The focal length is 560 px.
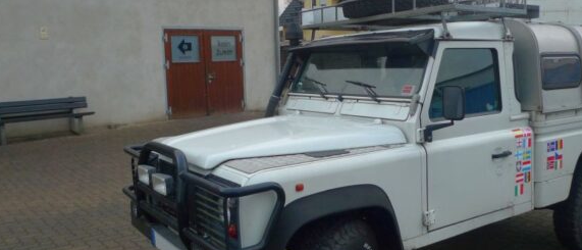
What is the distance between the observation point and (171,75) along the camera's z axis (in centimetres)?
1256

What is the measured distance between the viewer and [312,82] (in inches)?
180

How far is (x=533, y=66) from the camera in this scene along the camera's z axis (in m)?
4.17

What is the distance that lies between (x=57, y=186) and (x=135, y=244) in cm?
281

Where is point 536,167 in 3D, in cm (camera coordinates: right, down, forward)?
(187, 33, 417)

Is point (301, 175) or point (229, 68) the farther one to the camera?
point (229, 68)

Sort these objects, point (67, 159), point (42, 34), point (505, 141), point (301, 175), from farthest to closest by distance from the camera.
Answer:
point (42, 34)
point (67, 159)
point (505, 141)
point (301, 175)

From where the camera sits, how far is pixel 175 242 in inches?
131

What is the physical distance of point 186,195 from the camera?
3.08 metres

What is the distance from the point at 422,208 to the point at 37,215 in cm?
446

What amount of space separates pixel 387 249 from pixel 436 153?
2.25 ft

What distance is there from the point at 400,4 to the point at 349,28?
36.3 inches

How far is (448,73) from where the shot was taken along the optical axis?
381cm

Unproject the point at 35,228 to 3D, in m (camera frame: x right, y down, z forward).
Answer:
(-2.56, 1.03, 5.73)

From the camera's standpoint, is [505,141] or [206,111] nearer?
[505,141]

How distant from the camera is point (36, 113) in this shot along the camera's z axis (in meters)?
10.8

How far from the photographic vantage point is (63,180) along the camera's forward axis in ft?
25.5

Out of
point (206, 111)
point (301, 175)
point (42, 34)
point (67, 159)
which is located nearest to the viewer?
point (301, 175)

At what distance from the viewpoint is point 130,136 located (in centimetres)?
1111

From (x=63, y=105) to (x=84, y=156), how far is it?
2.16 m

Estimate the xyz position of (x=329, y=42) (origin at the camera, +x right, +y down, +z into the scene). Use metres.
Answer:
(0.30, -0.64, 4.32)

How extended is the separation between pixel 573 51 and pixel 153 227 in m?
3.54

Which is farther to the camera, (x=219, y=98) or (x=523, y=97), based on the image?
(x=219, y=98)
